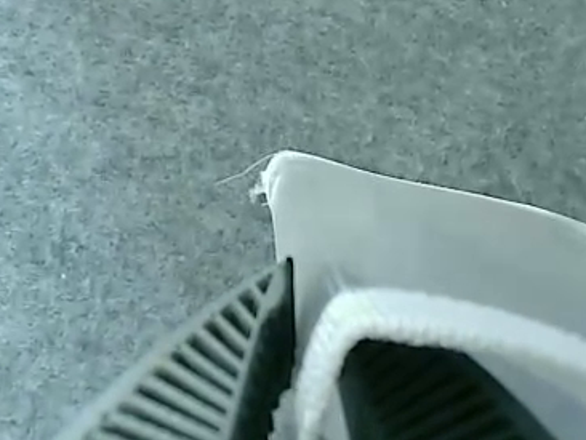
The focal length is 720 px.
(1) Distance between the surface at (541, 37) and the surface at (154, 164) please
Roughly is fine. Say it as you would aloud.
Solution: twenty-one centimetres
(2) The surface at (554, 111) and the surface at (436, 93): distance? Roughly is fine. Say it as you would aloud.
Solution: six centimetres
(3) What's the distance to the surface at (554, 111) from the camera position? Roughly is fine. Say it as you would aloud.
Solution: thirty-six centimetres
